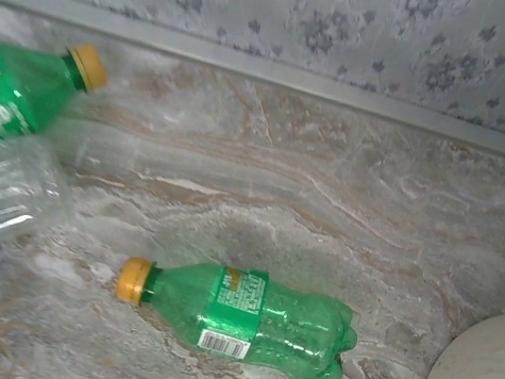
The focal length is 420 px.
Q: Someone wants to drag the bin at (x=466, y=368) to the orange cap at (x=134, y=280). Do they drag it right or left in the picture?
[1] left
[2] right
A: 1
Q: Toward the bin at (x=466, y=368) in the image: is the orange cap at (x=134, y=280) moved up or down?
[1] down
[2] up
A: 1
Q: Is the orange cap at (x=134, y=280) wider than a width of 0.03m?
[1] Yes
[2] No
A: 2
